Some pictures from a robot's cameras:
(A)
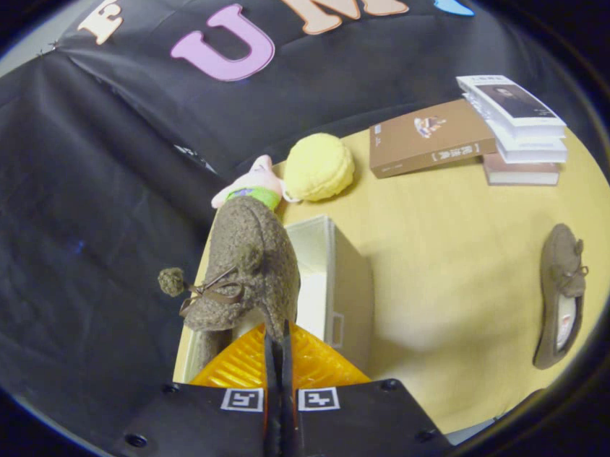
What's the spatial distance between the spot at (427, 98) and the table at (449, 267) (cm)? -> 63 centimeters
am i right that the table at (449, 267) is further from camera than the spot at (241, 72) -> no
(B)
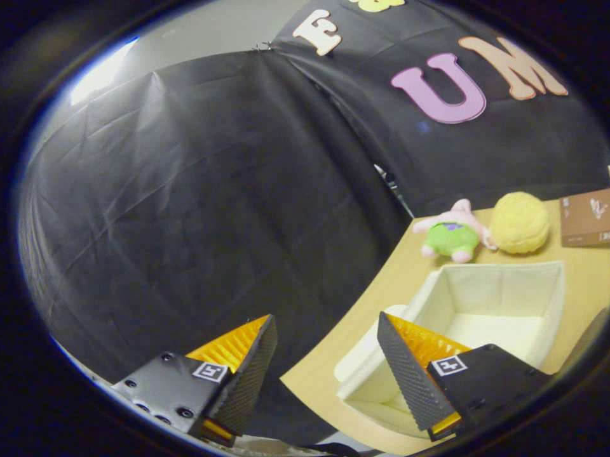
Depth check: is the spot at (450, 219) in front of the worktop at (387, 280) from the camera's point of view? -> yes
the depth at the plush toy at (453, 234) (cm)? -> 39 centimeters
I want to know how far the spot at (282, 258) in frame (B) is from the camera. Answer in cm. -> 58 centimeters
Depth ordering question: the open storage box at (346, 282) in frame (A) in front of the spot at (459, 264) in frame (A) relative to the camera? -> yes
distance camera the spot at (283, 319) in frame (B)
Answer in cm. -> 55 centimeters
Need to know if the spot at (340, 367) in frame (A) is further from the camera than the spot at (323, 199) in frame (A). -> no
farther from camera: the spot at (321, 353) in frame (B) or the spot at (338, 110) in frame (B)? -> the spot at (338, 110) in frame (B)
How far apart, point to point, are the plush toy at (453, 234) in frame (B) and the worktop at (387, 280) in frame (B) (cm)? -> 26 centimeters
